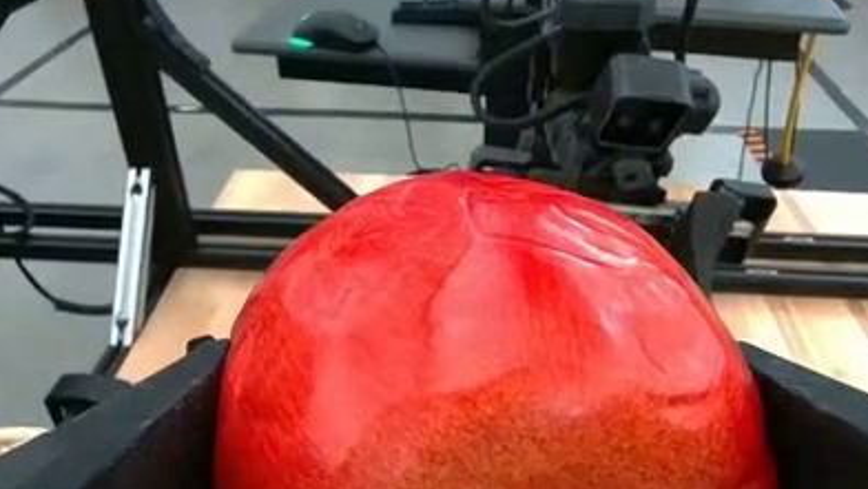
Q: how far are the fingertips from the red fruit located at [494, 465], in cm? Say it as you would aloud.
Four centimetres
